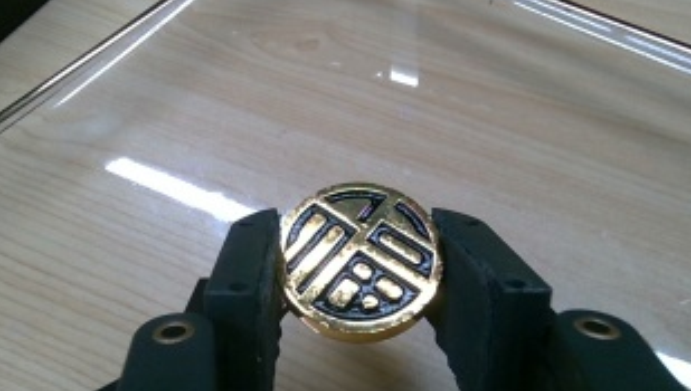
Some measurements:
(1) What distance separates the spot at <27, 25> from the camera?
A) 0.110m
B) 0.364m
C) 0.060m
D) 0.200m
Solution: D
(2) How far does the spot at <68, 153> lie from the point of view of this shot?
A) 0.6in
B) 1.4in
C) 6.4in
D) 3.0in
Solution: C
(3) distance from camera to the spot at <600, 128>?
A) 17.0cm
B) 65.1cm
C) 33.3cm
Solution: A
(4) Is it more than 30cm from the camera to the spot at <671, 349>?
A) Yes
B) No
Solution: B
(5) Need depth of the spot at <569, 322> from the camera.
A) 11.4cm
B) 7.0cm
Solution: B
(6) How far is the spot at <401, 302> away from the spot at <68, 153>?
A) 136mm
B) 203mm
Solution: A
